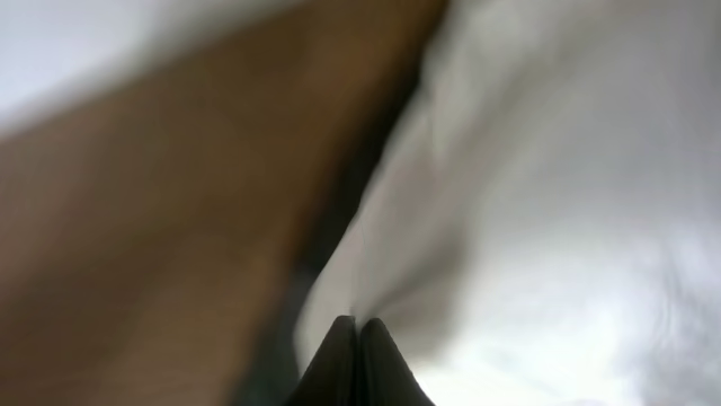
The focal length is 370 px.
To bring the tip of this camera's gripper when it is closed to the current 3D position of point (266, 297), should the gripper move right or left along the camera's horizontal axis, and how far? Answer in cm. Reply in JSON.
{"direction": "left", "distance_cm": 5.5}

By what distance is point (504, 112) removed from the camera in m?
0.208

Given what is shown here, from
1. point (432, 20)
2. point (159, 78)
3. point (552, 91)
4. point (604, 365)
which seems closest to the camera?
point (604, 365)

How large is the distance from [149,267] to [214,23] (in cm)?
18.4

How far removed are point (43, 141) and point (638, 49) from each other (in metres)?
0.418

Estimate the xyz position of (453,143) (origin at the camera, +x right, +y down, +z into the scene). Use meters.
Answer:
(0.056, -0.034, 0.212)

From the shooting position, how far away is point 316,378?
2.44 inches

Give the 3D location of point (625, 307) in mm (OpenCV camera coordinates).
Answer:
(131, 52, 177)

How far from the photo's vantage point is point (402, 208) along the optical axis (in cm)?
21.3

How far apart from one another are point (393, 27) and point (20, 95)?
319mm

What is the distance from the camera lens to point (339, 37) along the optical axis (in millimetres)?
243

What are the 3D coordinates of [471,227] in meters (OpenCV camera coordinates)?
(0.063, 0.014, 0.202)

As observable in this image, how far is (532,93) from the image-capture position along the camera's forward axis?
0.674 feet

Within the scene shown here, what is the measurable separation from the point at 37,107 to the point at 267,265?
0.252 meters

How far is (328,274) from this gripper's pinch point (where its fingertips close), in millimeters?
123

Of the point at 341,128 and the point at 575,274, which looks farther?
the point at 341,128

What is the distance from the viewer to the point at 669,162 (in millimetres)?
181

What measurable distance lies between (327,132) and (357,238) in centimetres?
7.1

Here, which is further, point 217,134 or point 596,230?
point 217,134

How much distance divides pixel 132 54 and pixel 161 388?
0.247 meters

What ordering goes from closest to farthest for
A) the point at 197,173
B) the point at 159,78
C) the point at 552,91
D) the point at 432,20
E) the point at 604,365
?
the point at 604,365 < the point at 552,91 < the point at 432,20 < the point at 197,173 < the point at 159,78

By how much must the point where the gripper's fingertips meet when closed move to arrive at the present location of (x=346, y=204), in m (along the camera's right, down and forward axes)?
(-0.006, -0.033, 0.126)

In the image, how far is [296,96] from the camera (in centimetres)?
24.3

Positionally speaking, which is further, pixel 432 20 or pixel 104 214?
pixel 104 214

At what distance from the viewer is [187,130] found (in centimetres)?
26.0

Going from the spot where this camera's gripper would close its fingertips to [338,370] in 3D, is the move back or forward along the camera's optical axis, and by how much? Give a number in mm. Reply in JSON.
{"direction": "back", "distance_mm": 30}

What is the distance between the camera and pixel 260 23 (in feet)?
0.858
